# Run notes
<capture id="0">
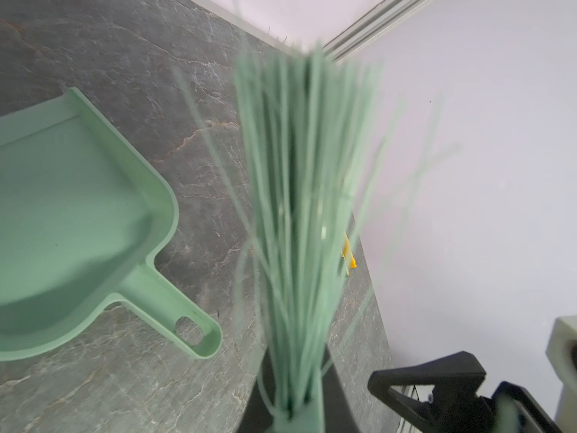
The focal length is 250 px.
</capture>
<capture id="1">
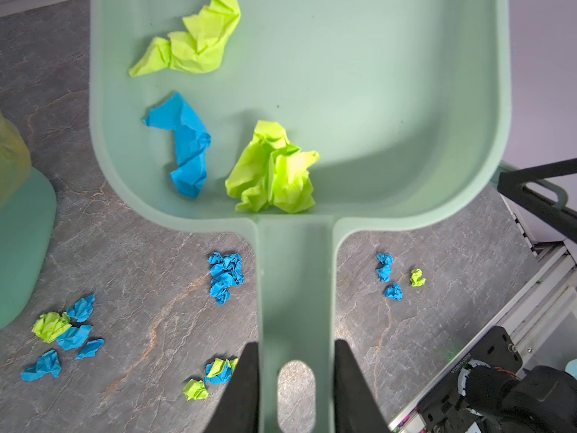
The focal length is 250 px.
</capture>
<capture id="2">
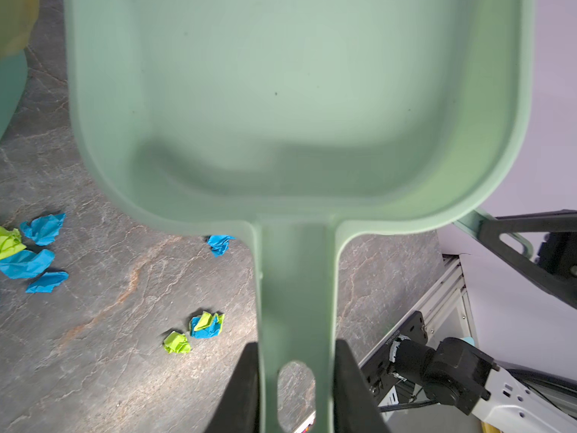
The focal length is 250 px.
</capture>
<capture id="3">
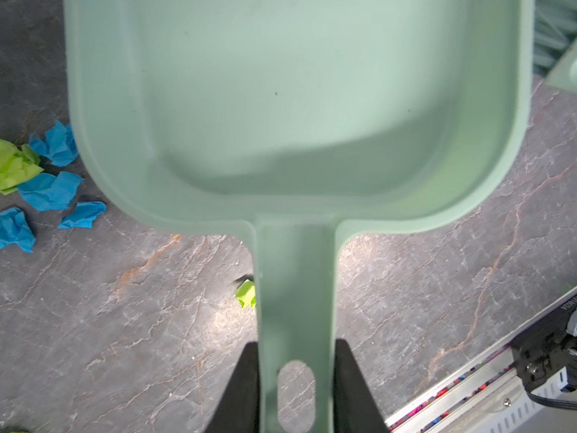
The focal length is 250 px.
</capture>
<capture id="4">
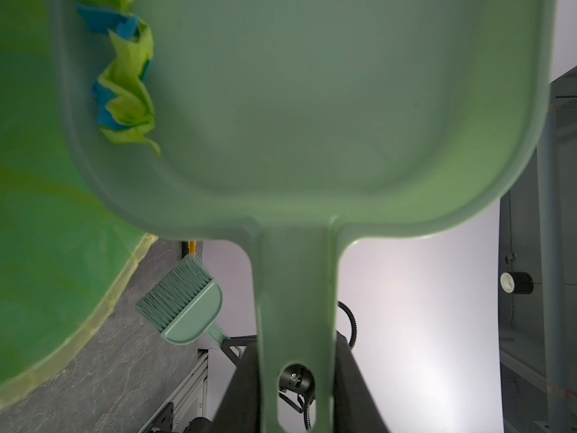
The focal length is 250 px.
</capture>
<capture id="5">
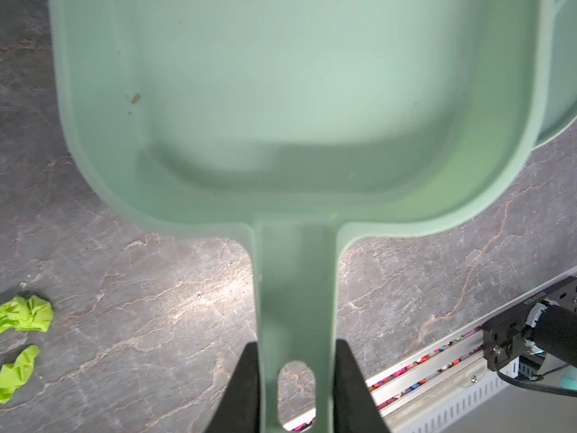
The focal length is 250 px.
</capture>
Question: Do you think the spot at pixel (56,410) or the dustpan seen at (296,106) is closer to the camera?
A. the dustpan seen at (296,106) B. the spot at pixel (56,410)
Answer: A. the dustpan seen at (296,106)

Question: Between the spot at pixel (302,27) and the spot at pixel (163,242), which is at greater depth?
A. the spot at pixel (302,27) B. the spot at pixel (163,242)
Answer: B. the spot at pixel (163,242)

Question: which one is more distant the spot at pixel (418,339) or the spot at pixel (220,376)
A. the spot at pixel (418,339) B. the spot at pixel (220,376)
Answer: A. the spot at pixel (418,339)

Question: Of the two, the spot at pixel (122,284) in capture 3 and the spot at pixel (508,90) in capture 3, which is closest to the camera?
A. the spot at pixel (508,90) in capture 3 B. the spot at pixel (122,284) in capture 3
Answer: A. the spot at pixel (508,90) in capture 3

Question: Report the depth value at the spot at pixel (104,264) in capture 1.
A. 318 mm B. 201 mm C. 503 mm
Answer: A. 318 mm

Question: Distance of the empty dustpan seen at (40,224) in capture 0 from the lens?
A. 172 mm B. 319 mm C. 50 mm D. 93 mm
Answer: A. 172 mm

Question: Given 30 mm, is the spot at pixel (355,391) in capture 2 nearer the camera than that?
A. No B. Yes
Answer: A. No

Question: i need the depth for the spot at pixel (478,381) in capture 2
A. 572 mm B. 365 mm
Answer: B. 365 mm

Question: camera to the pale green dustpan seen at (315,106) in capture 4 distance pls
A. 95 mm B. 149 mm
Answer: A. 95 mm

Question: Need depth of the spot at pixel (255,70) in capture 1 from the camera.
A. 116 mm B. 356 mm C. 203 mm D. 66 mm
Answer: A. 116 mm

